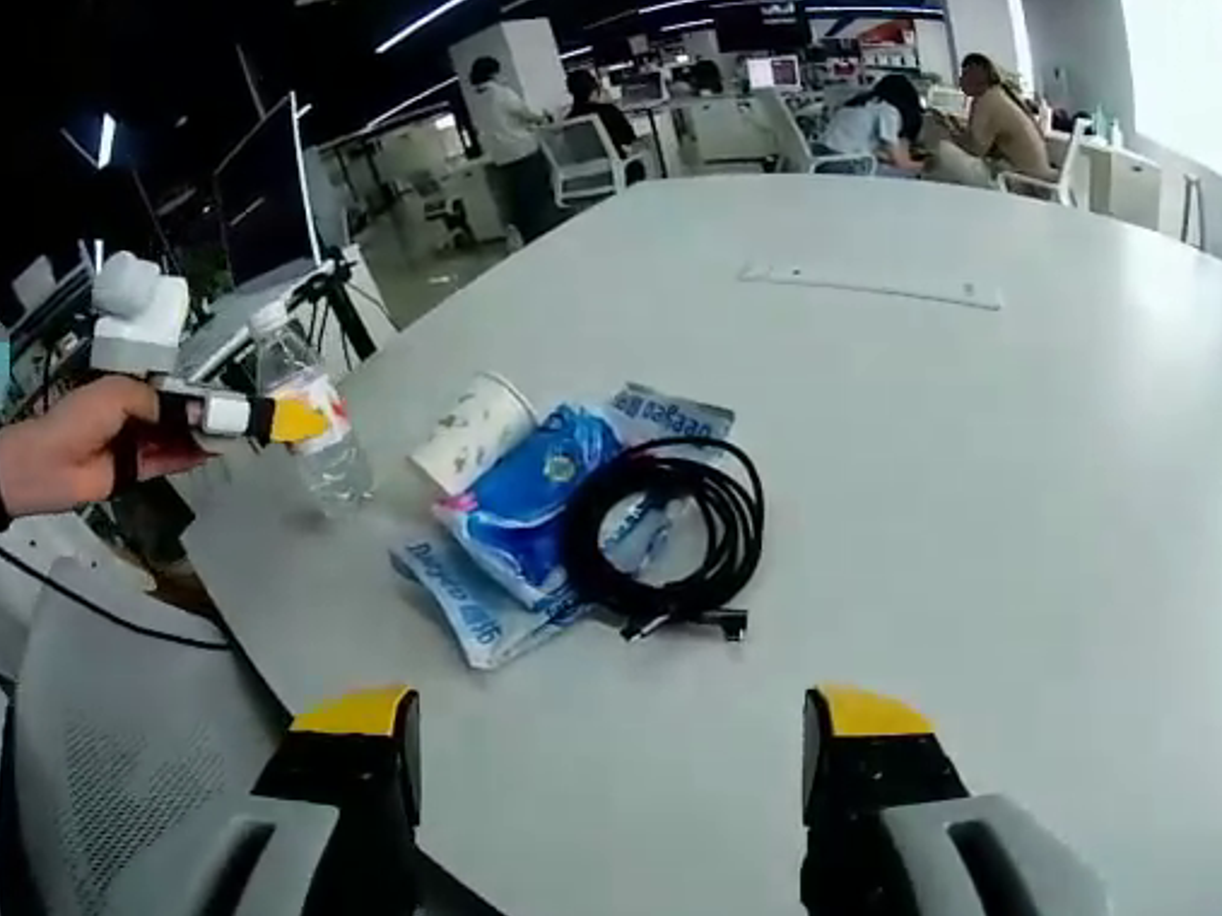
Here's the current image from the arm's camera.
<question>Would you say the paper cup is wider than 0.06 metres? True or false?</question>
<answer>False.</answer>
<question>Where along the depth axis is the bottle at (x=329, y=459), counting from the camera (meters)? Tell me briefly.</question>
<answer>I'd estimate 0.34 metres.</answer>
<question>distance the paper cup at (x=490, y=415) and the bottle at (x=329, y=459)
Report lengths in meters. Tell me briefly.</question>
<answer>It's about 0.13 metres.</answer>
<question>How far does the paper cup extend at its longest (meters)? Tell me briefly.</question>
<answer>Approximately 0.08 metres.</answer>
